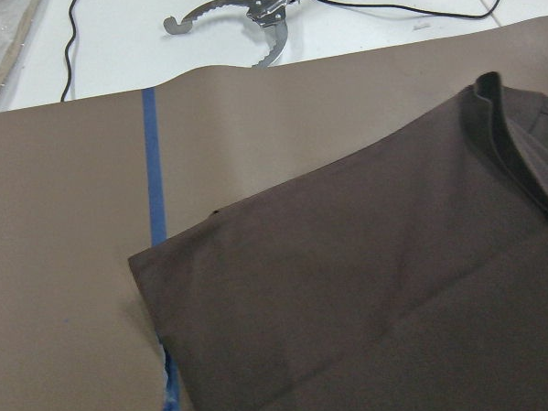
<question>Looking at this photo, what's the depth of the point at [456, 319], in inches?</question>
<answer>9.6in.</answer>
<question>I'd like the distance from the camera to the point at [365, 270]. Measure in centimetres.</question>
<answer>25.7cm.</answer>
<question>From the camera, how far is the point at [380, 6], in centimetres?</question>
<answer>54.4cm.</answer>
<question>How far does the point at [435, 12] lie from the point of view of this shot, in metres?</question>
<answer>0.537m.</answer>
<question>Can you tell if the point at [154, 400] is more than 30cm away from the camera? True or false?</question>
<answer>False.</answer>
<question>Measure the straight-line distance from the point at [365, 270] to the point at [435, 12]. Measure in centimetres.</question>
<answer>42.5cm.</answer>
